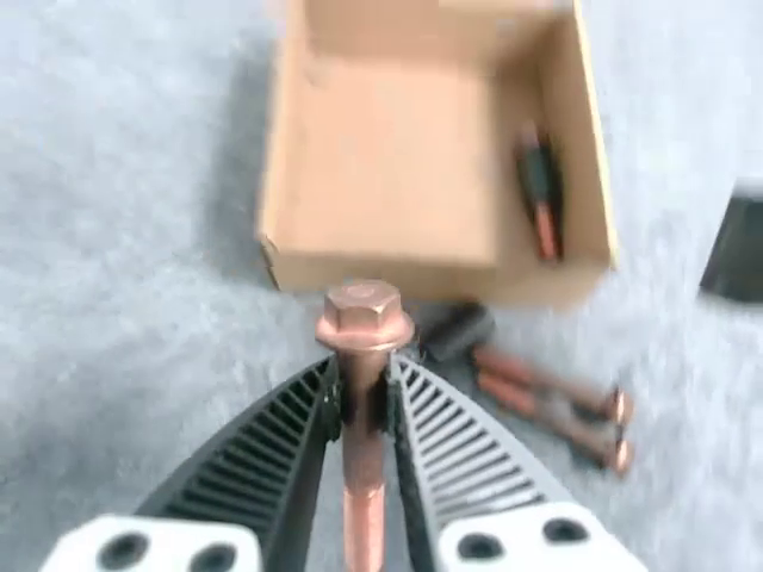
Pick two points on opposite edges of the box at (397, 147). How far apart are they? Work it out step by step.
Physical span ≈ 14.8 cm
Edges: (268, 142), (603, 155)
Span in pixels = √((603 − 268)² + (155 − 142)²) = 335 px
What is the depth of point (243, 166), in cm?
29.7
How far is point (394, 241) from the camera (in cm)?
27.7
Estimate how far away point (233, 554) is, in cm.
6.9
